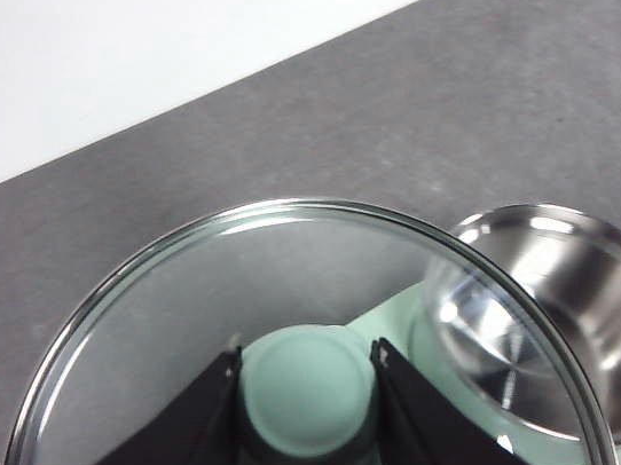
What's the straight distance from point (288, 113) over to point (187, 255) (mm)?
492mm
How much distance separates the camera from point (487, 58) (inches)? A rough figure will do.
27in
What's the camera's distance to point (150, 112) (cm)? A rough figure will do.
63cm
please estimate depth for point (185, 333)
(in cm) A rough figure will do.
16cm
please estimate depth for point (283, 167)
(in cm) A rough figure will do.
58cm
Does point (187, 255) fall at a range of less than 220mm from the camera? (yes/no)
yes
